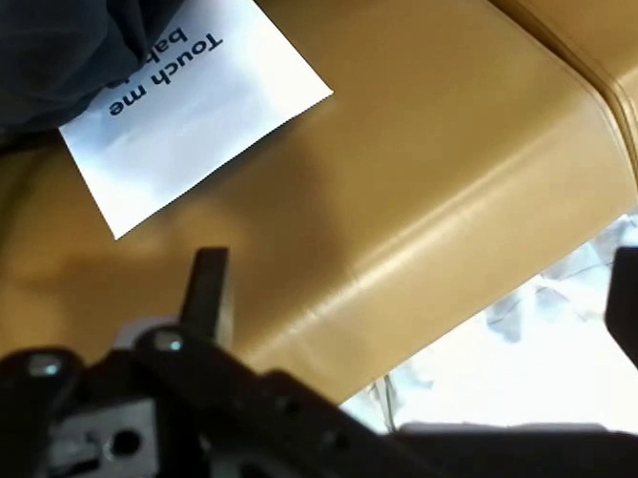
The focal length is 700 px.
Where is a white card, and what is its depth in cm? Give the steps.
Pixel: (224, 84)
Edge pixels: (75, 160), (273, 25)
Apparent size = sqrt((273 - 75)^2 + (160 - 25)^2) = 240 px
Real size ≈ 22.6 cm
Depth = focal length * real size / apparent size = 700 * 22.6 / 240 = 65.9 cm
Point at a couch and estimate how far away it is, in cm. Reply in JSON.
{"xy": [550, 65], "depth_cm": 59.4}
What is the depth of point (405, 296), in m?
0.592
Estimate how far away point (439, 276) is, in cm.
59.3
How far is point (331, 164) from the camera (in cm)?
60.5
